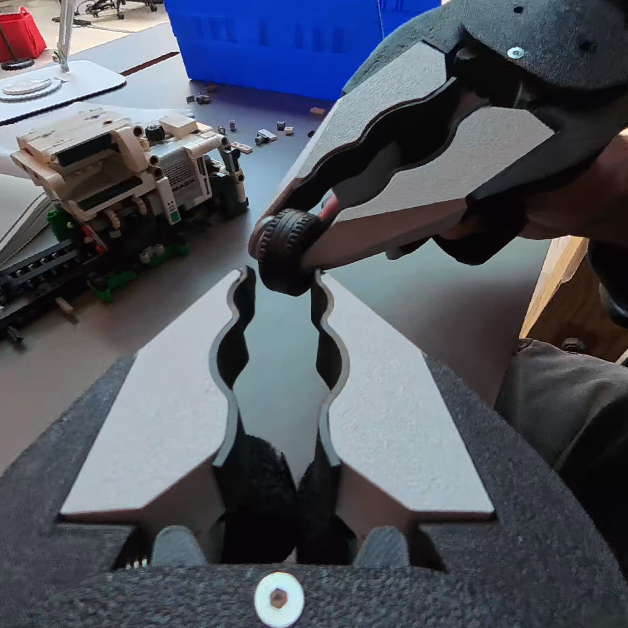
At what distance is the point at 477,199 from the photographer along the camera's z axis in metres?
0.139

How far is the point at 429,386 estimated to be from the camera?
90mm

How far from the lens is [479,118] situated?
15.1cm

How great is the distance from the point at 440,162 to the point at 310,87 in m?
0.401

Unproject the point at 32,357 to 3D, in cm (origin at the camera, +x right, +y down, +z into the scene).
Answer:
(-16.7, 2.6, 22.7)

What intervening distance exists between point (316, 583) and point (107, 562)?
0.097 feet

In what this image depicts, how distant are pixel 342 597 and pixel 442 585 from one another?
13 millimetres

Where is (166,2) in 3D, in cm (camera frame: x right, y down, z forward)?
(-17.9, -37.4, 47.8)

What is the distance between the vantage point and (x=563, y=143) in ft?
0.471

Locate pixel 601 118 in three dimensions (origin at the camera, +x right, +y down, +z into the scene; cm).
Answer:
(9.7, -6.6, 14.6)

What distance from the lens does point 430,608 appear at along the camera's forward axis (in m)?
0.050

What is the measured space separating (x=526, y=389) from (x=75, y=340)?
374mm

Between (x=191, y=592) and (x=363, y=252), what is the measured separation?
117 millimetres

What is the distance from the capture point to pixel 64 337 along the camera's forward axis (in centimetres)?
23.8

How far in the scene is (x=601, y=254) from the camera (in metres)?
0.257

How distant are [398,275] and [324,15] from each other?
0.313 meters

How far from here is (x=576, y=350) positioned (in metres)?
0.969

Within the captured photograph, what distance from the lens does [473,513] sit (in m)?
0.065
